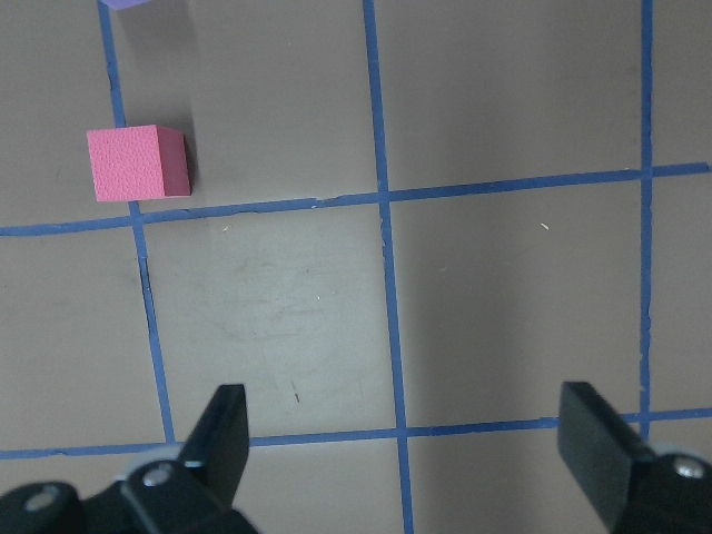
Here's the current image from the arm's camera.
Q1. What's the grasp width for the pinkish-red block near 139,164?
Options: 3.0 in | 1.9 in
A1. 3.0 in

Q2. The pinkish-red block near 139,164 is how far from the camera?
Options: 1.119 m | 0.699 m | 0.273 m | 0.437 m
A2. 0.437 m

